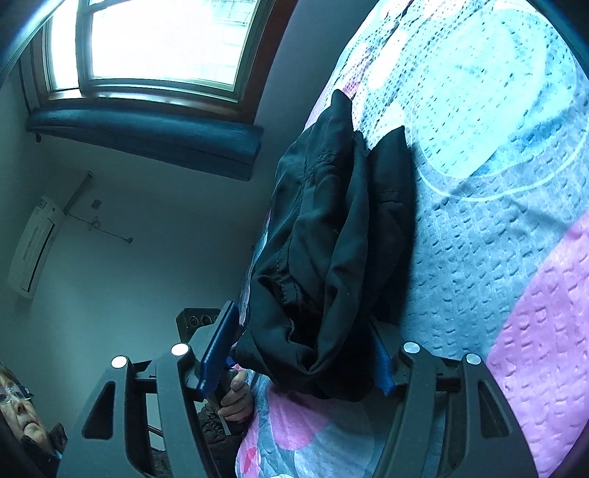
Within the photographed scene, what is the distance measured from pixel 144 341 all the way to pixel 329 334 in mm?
1407

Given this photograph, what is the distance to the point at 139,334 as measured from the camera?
3.374ft

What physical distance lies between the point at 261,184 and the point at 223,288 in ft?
2.268

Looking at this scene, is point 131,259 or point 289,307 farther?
point 131,259

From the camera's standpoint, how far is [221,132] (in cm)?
79.8

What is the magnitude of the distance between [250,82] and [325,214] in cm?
84.3

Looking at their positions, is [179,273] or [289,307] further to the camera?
[179,273]

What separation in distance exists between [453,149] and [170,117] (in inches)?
41.54

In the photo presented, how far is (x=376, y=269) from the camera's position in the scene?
0.112 metres

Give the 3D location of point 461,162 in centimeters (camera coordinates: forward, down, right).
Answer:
(8.6, -4.3, 8.2)

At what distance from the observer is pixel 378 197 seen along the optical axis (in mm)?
120

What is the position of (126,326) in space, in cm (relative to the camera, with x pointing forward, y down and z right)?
(100.3, 46.9, -102.4)

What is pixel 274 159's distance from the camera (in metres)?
1.002

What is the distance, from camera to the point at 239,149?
0.835 meters

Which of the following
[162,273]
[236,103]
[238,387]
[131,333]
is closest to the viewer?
[238,387]

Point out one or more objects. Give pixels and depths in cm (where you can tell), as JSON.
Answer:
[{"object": "bedspread", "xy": [497, 221]}, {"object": "window", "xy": [155, 40]}, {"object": "garment", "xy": [331, 250]}, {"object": "blue sill cushion", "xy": [147, 136], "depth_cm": 74.7}]

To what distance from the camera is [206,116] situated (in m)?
0.796

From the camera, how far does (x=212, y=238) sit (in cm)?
146.1
